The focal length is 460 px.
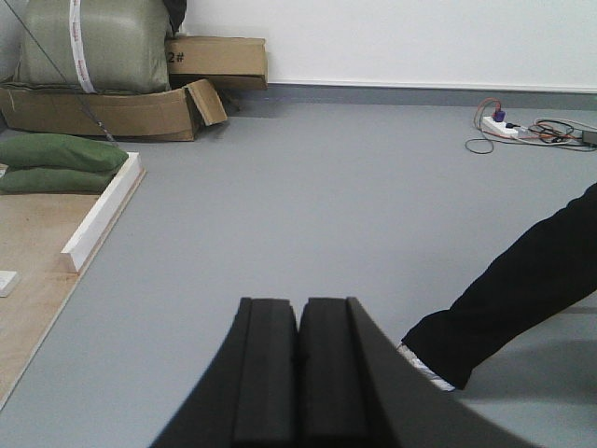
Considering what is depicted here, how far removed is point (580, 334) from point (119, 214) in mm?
1534

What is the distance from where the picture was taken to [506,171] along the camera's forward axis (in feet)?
6.729

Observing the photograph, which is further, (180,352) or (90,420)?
(180,352)

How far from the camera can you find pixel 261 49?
7.522ft

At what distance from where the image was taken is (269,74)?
2611mm

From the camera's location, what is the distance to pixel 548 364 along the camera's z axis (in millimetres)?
1206

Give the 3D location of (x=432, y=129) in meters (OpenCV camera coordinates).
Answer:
(0.700, -0.415, 2.405)

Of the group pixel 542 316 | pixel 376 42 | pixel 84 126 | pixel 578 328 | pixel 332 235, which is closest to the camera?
pixel 542 316

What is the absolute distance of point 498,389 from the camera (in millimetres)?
1140

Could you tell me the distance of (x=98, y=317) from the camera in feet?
4.282

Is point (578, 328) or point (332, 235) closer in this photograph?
point (578, 328)

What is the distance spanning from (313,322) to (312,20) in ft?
8.271

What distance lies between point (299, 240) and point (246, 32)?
138.8cm

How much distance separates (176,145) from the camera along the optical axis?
2.211 meters

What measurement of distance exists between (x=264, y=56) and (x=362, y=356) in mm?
2358

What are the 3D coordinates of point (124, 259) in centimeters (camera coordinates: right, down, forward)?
(-55.9, 16.4, 151.1)

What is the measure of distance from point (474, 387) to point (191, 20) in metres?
2.179

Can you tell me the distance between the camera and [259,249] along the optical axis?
5.136ft

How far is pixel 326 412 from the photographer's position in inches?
3.54

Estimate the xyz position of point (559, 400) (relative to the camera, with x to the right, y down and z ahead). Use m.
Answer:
(0.626, 0.458, 1.116)

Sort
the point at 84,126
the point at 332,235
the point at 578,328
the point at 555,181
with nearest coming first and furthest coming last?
1. the point at 578,328
2. the point at 332,235
3. the point at 555,181
4. the point at 84,126

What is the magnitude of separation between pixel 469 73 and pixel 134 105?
69.23 inches

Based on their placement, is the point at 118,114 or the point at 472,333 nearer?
the point at 472,333
